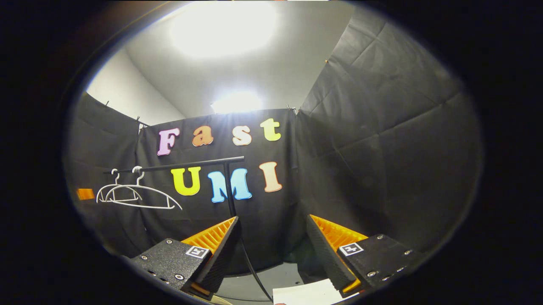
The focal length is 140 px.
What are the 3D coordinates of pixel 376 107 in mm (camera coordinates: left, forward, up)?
(-347, 327, 184)

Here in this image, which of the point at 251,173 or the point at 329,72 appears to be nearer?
the point at 329,72

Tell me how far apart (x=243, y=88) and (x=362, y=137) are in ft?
8.019

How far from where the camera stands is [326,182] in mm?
696

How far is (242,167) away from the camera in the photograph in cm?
101.4

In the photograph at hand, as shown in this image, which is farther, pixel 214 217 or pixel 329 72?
pixel 214 217

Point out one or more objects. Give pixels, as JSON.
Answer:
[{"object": "hangers", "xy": [144, 190]}, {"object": "rail", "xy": [183, 164]}]

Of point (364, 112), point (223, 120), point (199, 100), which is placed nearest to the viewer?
point (364, 112)

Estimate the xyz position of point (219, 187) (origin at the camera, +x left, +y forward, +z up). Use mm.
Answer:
(394, 939, -273)

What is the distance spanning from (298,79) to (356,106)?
2.184 meters

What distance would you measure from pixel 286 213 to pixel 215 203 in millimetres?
555

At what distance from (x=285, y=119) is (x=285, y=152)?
36.4cm

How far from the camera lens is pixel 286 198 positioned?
994 millimetres

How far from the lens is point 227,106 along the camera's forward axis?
2674 mm

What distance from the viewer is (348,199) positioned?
51.6 centimetres

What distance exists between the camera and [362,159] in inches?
16.93

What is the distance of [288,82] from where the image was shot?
2186mm

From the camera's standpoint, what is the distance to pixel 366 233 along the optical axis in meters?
0.375
